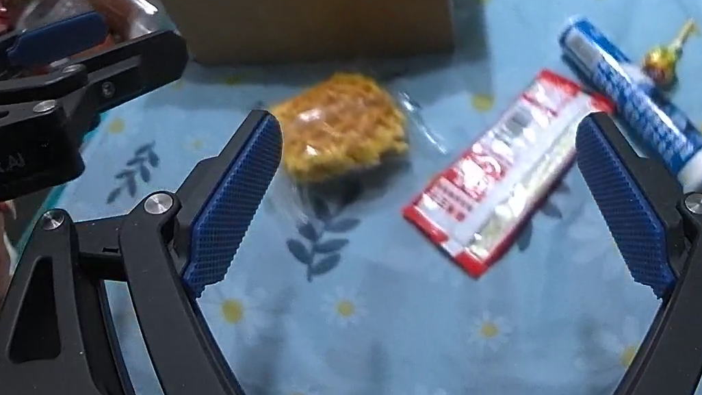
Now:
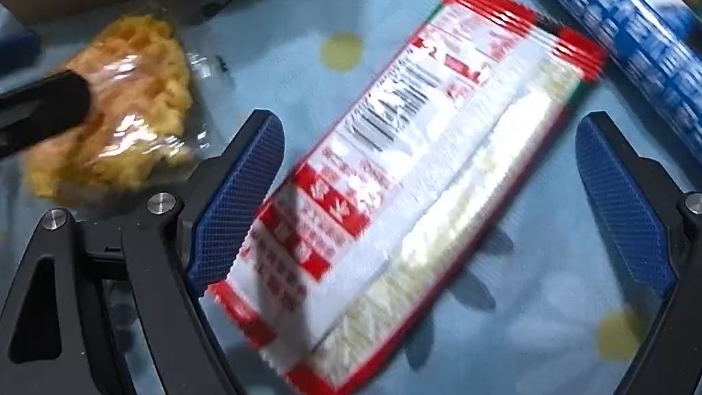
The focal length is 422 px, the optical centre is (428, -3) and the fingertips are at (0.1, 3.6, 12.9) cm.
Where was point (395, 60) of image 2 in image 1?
[512, 105]
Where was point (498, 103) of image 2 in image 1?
[563, 124]
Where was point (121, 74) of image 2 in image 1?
[360, 103]
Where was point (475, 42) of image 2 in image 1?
[551, 98]
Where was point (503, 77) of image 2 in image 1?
[565, 114]
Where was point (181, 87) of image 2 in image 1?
[402, 114]
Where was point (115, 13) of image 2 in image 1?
[326, 70]
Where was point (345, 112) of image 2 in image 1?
[488, 128]
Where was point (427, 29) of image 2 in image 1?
[528, 91]
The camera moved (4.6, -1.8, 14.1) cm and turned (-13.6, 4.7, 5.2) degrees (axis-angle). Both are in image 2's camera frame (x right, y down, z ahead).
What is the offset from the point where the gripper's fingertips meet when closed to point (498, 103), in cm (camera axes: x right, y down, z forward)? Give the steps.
Match in image 1: (563, 124)
Lens distortion: too large to triangulate
Depth by eye ≈ 11.6 cm
Right of the camera = (x − centre x) × depth / focal length = (498 − 428) × 11.6 / 422 = 1.9 cm
Down from the camera = (y − centre y) × depth / focal length = (103 − (-3)) × 11.6 / 422 = 2.9 cm
Offset = (right, down, depth) − fingertips = (1.9, 2.9, 11.6) − (0.1, 3.6, 12.9) = (1.8, -0.7, -1.3) cm
Is that point where the fingertips would close? yes
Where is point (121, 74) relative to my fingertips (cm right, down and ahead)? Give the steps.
Match in image 1: (360, 103)
Lens distortion: too large to triangulate
Depth by eye ≈ 11.8 cm
Right of the camera ≈ -10.8 cm
Down from the camera ≈ 2.7 cm
Offset = (right, down, depth) − fingertips = (-10.8, 2.7, 11.8) − (0.1, 3.6, 12.9) = (-10.9, -0.9, -1.1) cm
Is that point where the fingertips would close? no
